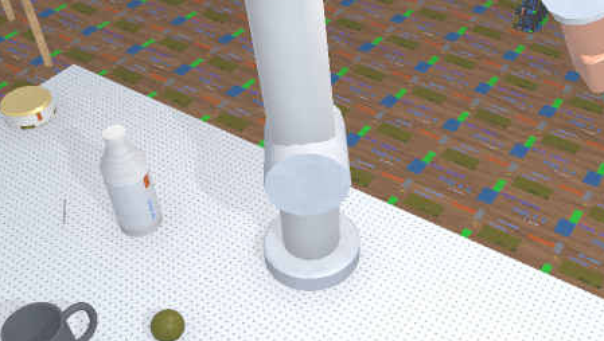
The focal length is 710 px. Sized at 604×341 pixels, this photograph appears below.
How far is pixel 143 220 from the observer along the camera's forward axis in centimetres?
103.8

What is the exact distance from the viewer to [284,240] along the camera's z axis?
38.16 inches

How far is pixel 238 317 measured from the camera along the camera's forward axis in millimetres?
940

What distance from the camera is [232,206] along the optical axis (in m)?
1.09

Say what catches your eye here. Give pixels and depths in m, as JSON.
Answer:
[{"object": "bottle", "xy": [129, 184], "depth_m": 0.987}]

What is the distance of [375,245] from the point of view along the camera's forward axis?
3.344ft

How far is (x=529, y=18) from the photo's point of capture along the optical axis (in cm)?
255.9

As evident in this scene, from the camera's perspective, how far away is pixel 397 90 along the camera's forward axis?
2374 mm

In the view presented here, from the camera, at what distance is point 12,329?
84.5 cm
